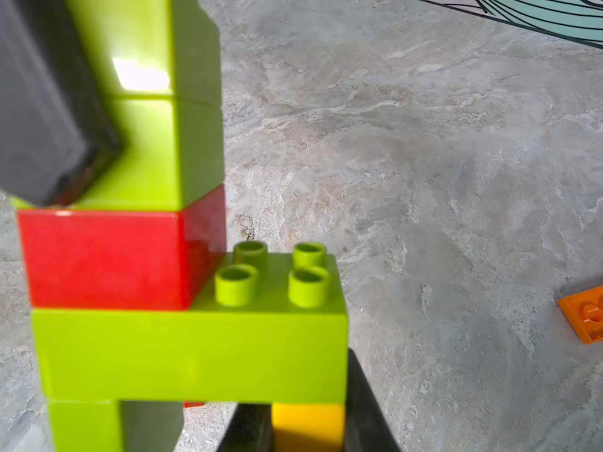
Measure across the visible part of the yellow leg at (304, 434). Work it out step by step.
True size ≈ 1.6 cm
Edges: (273, 434), (344, 434)
Size in pixels = 344 - 273 = 71 px
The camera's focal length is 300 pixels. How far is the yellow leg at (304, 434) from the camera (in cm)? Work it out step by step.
Distance = focal length × true size / size in pixels = 300 × 1.6 / 71 = 6.8 cm
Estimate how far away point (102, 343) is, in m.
0.064
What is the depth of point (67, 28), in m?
0.053
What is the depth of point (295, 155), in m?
0.346
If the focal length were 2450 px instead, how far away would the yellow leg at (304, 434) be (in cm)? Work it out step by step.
Distance = focal length × true size / size in pixels = 2450 × 1.6 / 71 = 55.2 cm
